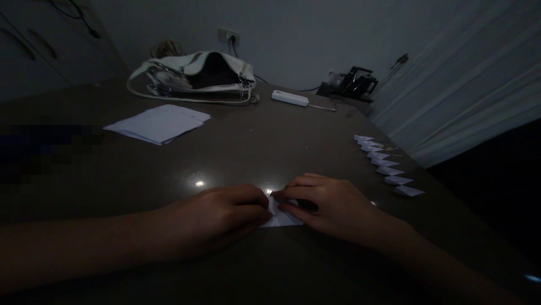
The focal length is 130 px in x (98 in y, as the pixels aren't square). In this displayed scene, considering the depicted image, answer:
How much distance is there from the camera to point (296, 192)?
0.524ft

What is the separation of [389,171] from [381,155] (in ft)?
0.222

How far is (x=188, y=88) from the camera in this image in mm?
368

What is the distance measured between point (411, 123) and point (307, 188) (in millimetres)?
1279

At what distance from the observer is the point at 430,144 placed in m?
0.830

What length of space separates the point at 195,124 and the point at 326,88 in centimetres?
129.3

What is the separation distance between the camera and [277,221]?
6.82 inches

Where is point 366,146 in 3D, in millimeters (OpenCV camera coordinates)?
(257, -28, 372)

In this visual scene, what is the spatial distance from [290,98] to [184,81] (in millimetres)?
347

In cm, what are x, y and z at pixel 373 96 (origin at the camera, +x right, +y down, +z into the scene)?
(90.2, -69.3, 122.0)

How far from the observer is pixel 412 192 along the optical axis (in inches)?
9.92

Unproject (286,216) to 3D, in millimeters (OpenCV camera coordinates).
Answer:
(18, 112, 181)

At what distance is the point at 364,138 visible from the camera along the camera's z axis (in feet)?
1.349

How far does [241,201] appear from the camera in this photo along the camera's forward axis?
0.439 feet

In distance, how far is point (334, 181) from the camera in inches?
6.05

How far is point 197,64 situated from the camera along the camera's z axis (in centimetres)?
39.1
